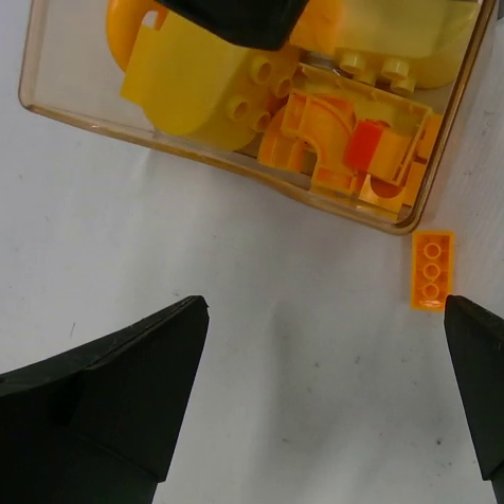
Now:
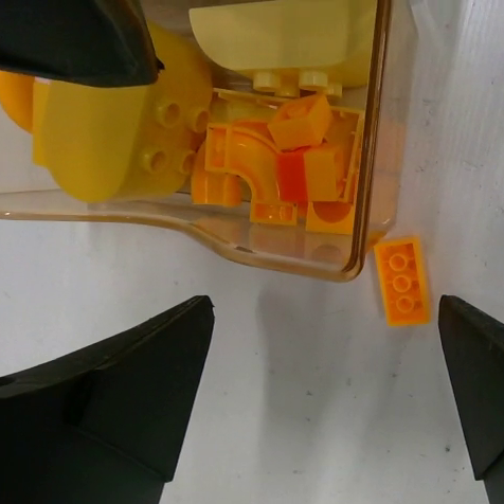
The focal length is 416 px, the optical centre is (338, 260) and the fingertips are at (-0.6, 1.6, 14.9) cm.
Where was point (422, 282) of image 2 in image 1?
[450, 274]
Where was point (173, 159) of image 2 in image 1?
[250, 115]
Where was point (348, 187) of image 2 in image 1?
[402, 172]
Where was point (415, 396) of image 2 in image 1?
[420, 384]
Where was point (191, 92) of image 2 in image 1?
[281, 60]
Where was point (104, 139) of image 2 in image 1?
[199, 80]
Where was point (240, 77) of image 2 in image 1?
[321, 60]
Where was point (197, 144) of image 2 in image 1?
[275, 107]
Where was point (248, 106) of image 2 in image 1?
[326, 84]
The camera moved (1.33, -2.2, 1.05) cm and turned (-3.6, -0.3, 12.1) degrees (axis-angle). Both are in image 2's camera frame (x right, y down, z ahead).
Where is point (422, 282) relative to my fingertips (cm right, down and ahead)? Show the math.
In image 1: (450, 274)
Lens distortion: small
Without the rotation = (450, 274) rotated by (3.6, 0.3, -12.1) degrees = (450, 224)
Shift in y = 224 − 282 = -58 px
Pixels from centre = 224 − 260 = -36 px
Depth = (focal length × move down − pixels from centre × move ahead) ÷ shift = (416 × (-2.2) − (-36) × 1.05) ÷ (-58) = (-915.2 − (-37.8)) ÷ (-58) = -877.4 ÷ (-58) = 15.1 cm
Right of the camera = (x − centre x) × depth ÷ focal length = (422 − 338) × 15.1 ÷ 416 = 3.0 cm
Down from the camera = (y − centre y) × depth ÷ focal length = (282 − 260) × 15.1 ÷ 416 = 0.8 cm
Offset = (right, down, depth) − fingertips = (3.0, 0.8, 15.1) − (-0.6, 1.6, 14.9) = (3.6, -0.8, 0.2) cm
Is that point where the fingertips would close? maybe
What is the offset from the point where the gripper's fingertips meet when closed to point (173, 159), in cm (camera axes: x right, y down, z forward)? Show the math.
In image 1: (250, 115)
Lens distortion: small
Without the rotation = (250, 115) rotated by (3.6, 0.3, -12.1) degrees = (218, 108)
Shift in y = 108 − 159 = -51 px
Pixels from centre = 108 − 260 = -152 px
Depth = (focal length × move down − pixels from centre × move ahead) ÷ shift = (416 × (-2.2) − (-152) × 1.05) ÷ (-51) = (-915.2 − (-159.6)) ÷ (-51) = -755.6 ÷ (-51) = 14.8 cm
Right of the camera = (x − centre x) × depth ÷ focal length = (173 − 338) × 14.8 ÷ 416 = -5.9 cm
Down from the camera = (y − centre y) × depth ÷ focal length = (159 − 260) × 14.8 ÷ 416 = -3.6 cm
Offset = (right, down, depth) − fingertips = (-5.9, -3.6, 14.8) − (-0.6, 1.6, 14.9) = (-5.3, -5.2, -0.1) cm
Is that point where the fingertips would close? no
